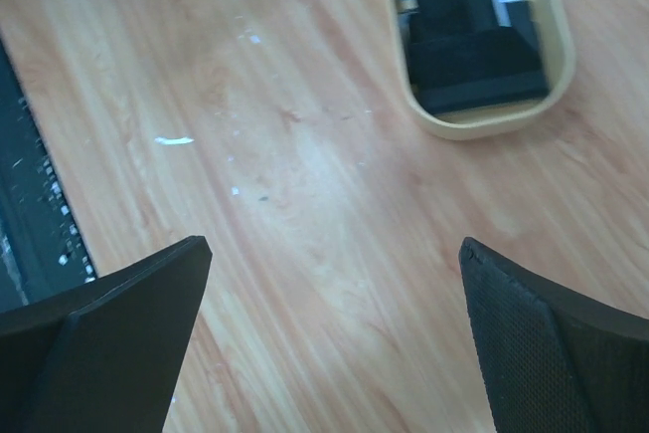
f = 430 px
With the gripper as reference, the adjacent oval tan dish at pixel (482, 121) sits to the right.
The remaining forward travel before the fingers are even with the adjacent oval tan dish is 4.8 in.
